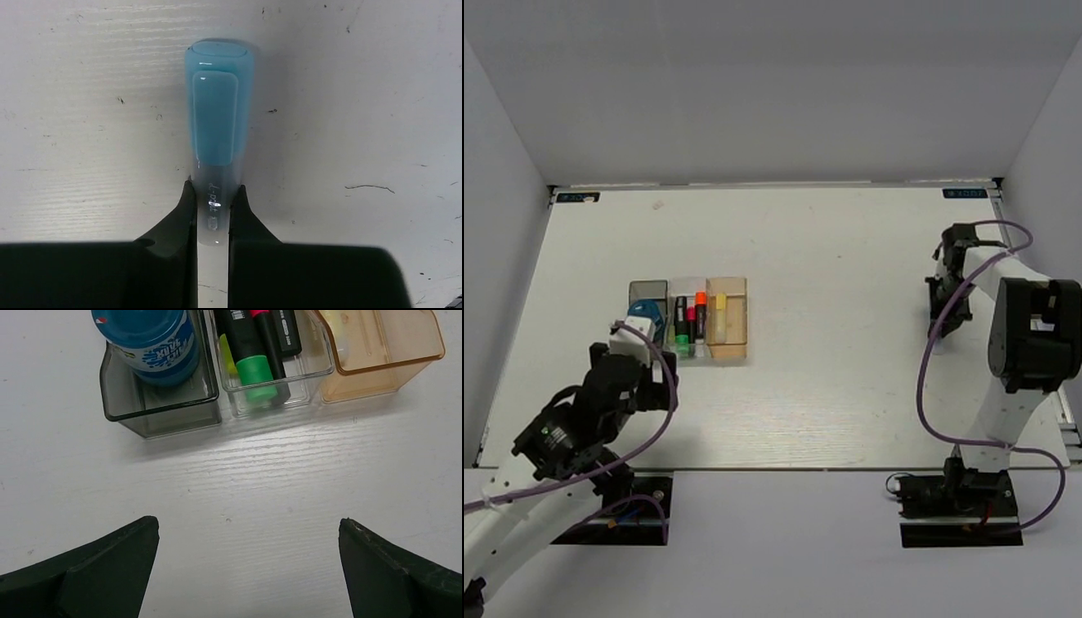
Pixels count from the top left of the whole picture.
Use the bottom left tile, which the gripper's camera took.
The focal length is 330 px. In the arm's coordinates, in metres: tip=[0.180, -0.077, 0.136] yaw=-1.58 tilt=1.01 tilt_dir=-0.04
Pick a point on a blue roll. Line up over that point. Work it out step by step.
Blue roll: pixel (148, 328)
Where the gripper would land: (245, 526)
Error right in the picture ~ -0.069 m
Error up in the picture ~ 0.133 m
Picture right, in the arm's axes = (cos(yaw), sin(yaw)) = (cos(-1.58), sin(-1.58)) = (-0.009, -1.000)
Picture up, in the arm's axes = (-sin(yaw), cos(yaw)) = (1.000, -0.009)
Move = error right * picture right + error up * picture up = -0.069 * (-0.009, -1.000) + 0.133 * (1.000, -0.009) = (0.134, 0.068) m
Goal = tip + move = (0.180, -0.077) + (0.134, 0.068) = (0.314, -0.009) m
Distance to move = sqrt(0.134**2 + 0.068**2) = 0.150 m
Lined up before the move (within 0.02 m)? 0.150 >= 0.02, so no
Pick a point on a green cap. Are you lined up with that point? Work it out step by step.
Green cap: pixel (258, 373)
Where the gripper would land: (245, 526)
Error right in the picture ~ 0.009 m
Error up in the picture ~ 0.121 m
Picture right, in the arm's axes = (cos(yaw), sin(yaw)) = (cos(-1.58), sin(-1.58)) = (-0.009, -1.000)
Picture up, in the arm's axes = (-sin(yaw), cos(yaw)) = (1.000, -0.009)
Move = error right * picture right + error up * picture up = 0.009 * (-0.009, -1.000) + 0.121 * (1.000, -0.009) = (0.121, -0.010) m
Goal = tip + move = (0.180, -0.077) + (0.121, -0.010) = (0.301, -0.087) m
Distance to move = sqrt(0.121**2 + (-0.010)**2) = 0.121 m
Lined up (within 0.02 m)? 0.121 >= 0.02, so no
